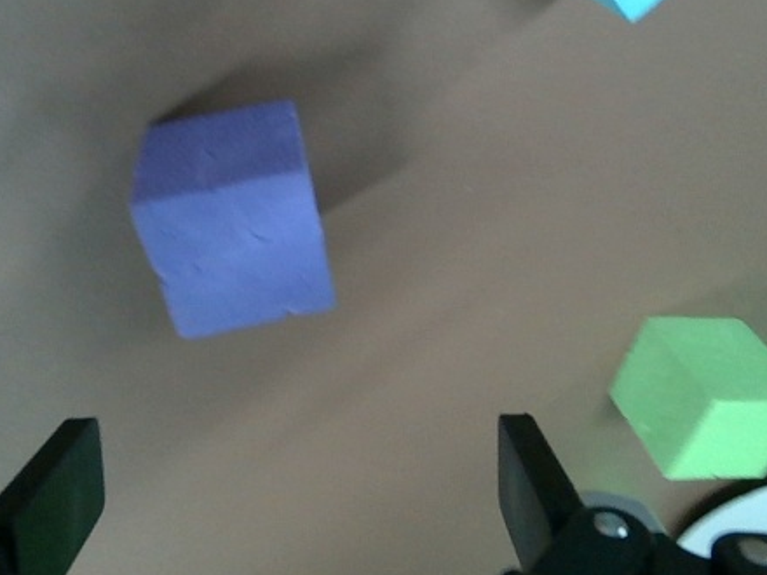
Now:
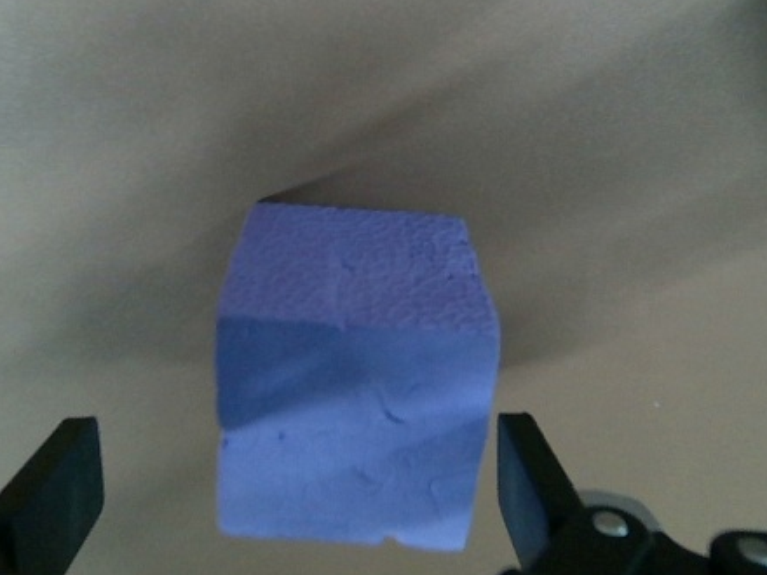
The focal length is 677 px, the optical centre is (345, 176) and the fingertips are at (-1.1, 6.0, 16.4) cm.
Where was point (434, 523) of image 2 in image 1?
[310, 294]
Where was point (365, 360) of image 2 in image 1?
[230, 209]
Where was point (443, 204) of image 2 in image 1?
[277, 92]
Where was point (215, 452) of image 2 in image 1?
[160, 290]
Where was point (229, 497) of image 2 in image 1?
[180, 316]
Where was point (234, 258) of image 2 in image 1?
[137, 168]
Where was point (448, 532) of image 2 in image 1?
[321, 297]
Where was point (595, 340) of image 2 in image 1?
[413, 155]
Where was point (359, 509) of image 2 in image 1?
[262, 299]
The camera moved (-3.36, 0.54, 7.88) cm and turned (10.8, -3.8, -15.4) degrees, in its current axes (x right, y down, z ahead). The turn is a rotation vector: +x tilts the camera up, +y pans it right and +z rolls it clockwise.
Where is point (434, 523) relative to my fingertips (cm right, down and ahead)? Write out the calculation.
Match in image 1: (310, 294)
Lens distortion: small
With the camera's turn undone = (310, 294) rotated by (-10.8, 3.8, 15.4) degrees = (305, 421)
Disparity in x = 305 - 434 = -129 px
Pixels from centre = 305 - 345 = -40 px
Depth = (focal length × move right - pixels from centre × move ahead) / disparity = (677 × (-3.36) - (-40) × 7.88) / (-129) = (-2274.72 - (-315.2)) / (-129) = -1959.52 / (-129) = 15.2 cm
Right of the camera = (x - centre x) × depth / focal length = (434 - 345) × 15.2 / 677 = 2.0 cm
Down from the camera = (y - centre y) × depth / focal length = (523 - 176) × 15.2 / 677 = 7.8 cm
Offset = (right, down, depth) - fingertips = (2.0, 7.8, 15.2) - (-1.1, 6.0, 16.4) = (3.1, 1.8, -1.2) cm
Between the fingers? maybe
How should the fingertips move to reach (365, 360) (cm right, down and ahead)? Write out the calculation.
Match in image 1: (230, 209)
Lens distortion: small
With the camera's turn undone = (230, 209) rotated by (-10.8, 3.8, 15.4) degrees = (251, 311)
Disparity in x = 251 - 365 = -114 px
Pixels from centre = 251 - 345 = -94 px
Depth = (focal length × move right - pixels from centre × move ahead) / disparity = (677 × (-3.36) - (-94) × 7.88) / (-114) = (-2274.72 - (-740.72)) / (-114) = -1534 / (-114) = 13.5 cm
Right of the camera = (x - centre x) × depth / focal length = (365 - 345) × 13.5 / 677 = 0.4 cm
Down from the camera = (y - centre y) × depth / focal length = (360 - 176) × 13.5 / 677 = 3.7 cm
Offset = (right, down, depth) - fingertips = (0.4, 3.7, 13.5) - (-1.1, 6.0, 16.4) = (1.5, -2.3, -2.9) cm
Between the fingers? no
